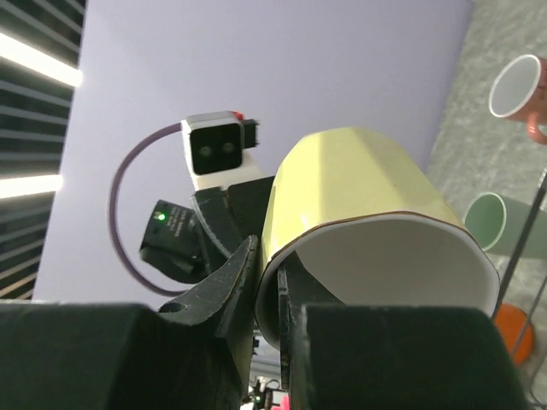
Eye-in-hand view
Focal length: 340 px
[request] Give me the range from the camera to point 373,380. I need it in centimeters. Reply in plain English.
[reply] The estimated depth of point 373,380 from the camera is 2.9 cm.
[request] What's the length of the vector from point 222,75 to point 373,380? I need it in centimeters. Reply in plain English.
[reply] The real-world distance between point 222,75 and point 373,380 is approximately 83.6 cm.
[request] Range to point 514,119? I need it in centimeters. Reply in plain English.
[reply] The distance between the lens and point 514,119 is 44.0 cm.
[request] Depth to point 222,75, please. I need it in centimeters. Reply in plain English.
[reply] Measured from the camera, point 222,75 is 78.9 cm away.
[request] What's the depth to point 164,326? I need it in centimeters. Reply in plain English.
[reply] In this image, the depth of point 164,326 is roughly 3.6 cm.
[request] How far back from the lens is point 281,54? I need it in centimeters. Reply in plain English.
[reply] From where the picture was taken, point 281,54 is about 78.9 cm away.
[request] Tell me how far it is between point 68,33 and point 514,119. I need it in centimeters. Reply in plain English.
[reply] Point 68,33 and point 514,119 sit about 274.0 cm from each other.
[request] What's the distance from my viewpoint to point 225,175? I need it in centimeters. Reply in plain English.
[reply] The camera depth at point 225,175 is 26.8 cm.
